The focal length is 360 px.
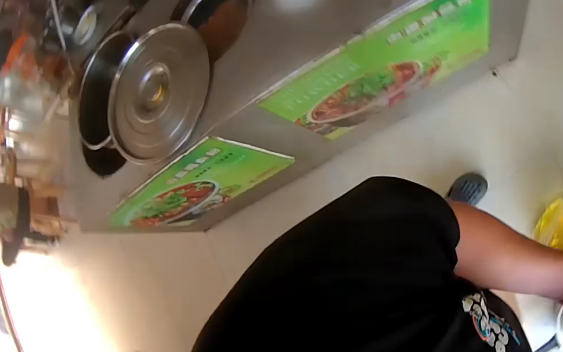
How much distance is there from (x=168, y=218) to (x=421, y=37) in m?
1.103

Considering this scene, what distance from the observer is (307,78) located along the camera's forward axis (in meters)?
0.818

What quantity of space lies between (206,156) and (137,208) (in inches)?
14.48

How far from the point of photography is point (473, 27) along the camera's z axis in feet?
2.541

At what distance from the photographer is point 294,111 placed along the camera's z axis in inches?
35.93

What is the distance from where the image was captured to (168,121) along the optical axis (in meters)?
0.964

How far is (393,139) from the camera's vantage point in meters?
1.442

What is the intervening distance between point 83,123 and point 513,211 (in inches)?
67.23

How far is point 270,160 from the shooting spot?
1.184 meters

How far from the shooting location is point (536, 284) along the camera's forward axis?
316mm

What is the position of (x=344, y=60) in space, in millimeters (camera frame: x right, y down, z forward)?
(141, -265, 786)

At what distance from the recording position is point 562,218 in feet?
2.984

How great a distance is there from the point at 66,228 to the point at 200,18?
96.18 inches

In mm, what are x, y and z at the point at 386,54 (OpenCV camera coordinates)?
(249, -294, 807)

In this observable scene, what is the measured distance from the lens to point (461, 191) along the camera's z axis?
1.157m

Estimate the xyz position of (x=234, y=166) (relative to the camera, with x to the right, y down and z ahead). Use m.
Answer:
(-0.151, -0.027, 1.146)

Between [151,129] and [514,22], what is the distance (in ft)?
3.617
